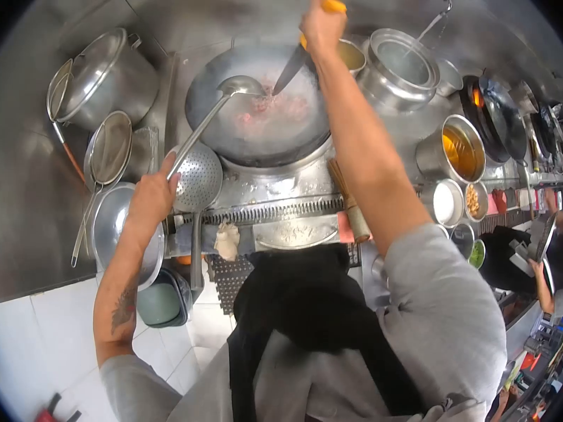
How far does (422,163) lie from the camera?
707mm

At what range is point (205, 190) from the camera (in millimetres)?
689

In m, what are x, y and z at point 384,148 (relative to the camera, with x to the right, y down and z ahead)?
(0.140, -0.087, 0.264)

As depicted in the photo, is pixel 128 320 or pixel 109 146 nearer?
pixel 128 320

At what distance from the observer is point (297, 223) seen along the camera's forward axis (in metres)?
0.626

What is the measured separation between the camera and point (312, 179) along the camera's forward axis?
730 millimetres

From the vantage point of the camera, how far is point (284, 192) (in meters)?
0.730

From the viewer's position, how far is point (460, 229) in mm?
637

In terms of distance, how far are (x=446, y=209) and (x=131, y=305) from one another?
0.844 meters

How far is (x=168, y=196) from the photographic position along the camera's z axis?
1.109 ft

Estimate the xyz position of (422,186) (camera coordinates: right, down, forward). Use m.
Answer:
(0.554, -0.102, 0.714)

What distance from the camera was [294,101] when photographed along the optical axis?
55.6cm

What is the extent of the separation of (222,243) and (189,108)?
39.7 centimetres

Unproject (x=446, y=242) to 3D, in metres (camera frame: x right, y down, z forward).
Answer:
(0.184, 0.033, 0.186)

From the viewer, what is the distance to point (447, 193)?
0.553 metres

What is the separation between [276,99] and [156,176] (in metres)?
0.394

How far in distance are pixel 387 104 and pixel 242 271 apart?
4.291 feet

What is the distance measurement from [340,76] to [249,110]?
1.208 feet

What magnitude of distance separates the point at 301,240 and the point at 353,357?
0.442m
